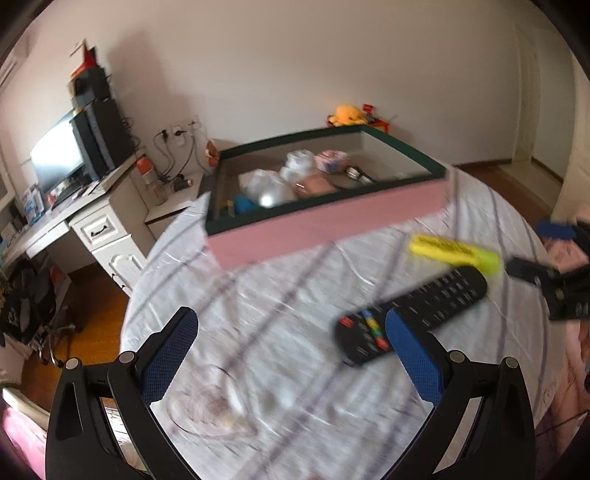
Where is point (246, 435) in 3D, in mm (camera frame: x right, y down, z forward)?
(-29, 127, 109)

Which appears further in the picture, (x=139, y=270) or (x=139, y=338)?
(x=139, y=270)

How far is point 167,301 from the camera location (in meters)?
0.204

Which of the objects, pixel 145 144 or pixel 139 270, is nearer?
pixel 139 270

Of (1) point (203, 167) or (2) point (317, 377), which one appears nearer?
(2) point (317, 377)

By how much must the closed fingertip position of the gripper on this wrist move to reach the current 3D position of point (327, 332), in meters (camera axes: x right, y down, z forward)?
(0.029, 0.033, 0.030)

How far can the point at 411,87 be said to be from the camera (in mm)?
1139

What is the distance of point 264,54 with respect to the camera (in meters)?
0.904

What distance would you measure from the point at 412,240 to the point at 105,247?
114.5cm

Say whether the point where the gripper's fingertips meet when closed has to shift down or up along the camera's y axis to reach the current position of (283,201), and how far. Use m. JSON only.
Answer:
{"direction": "up", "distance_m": 0.079}

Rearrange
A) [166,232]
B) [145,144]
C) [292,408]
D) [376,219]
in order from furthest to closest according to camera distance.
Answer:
[145,144]
[166,232]
[376,219]
[292,408]

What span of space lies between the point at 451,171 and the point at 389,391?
366 mm

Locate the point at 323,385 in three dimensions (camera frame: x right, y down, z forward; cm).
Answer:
(2.3, 9.6, 13.0)

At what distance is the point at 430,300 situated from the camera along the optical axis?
0.150 m

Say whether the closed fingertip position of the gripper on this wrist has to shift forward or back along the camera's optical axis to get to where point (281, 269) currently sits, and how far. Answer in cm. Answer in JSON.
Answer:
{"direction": "forward", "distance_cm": 8.8}

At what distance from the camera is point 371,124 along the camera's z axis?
43.38 inches

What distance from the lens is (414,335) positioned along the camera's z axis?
0.252 feet

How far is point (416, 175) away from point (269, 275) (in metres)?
0.187

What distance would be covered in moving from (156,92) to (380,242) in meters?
1.330

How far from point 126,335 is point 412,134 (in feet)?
6.075

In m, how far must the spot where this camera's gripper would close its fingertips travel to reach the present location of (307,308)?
0.055

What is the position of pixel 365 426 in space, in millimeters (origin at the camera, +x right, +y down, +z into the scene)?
(48, 115, 102)

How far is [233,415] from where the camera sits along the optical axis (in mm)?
120

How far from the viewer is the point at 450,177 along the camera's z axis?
0.295 metres

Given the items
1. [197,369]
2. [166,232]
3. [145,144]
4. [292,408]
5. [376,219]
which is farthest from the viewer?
[145,144]

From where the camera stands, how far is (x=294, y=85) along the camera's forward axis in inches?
41.45

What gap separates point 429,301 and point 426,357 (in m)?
0.105
